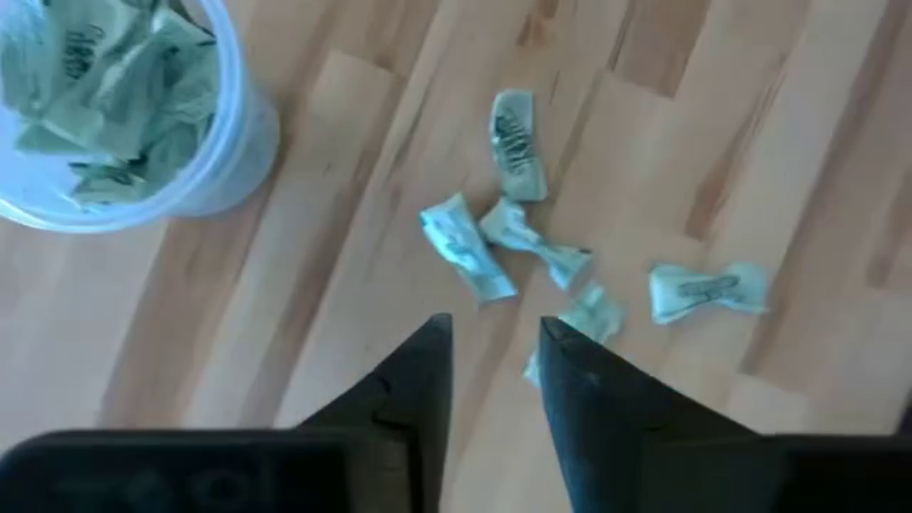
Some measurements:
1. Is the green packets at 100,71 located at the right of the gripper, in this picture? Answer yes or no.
no
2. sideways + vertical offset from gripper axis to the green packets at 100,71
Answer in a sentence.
The in-plane displacement from the gripper axis to the green packets at 100,71 amounts to 13.7cm to the left and 6.3cm up.
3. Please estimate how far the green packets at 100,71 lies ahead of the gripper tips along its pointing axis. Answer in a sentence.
Counting only the direction the gripper points, the green packets at 100,71 is ahead of the jaw tips by 7.7cm.
